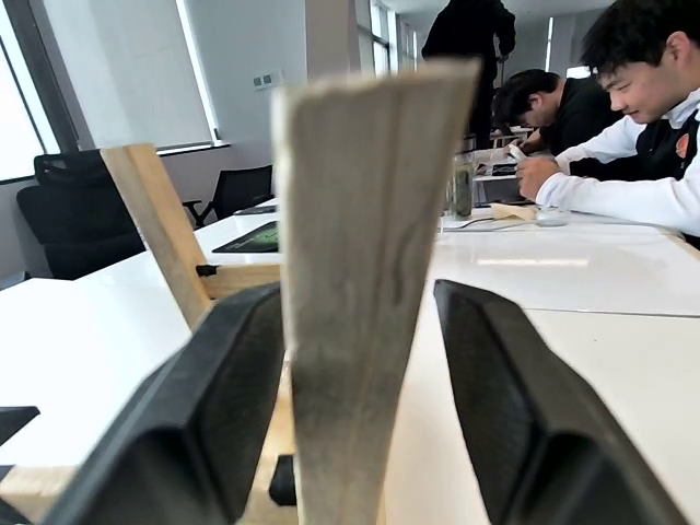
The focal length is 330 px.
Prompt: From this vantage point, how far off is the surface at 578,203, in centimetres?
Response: 70

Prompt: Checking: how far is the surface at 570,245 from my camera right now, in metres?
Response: 0.57

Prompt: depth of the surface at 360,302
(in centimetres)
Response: 7

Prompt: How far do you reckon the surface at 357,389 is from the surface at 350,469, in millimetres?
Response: 28

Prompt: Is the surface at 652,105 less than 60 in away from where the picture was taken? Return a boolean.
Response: true

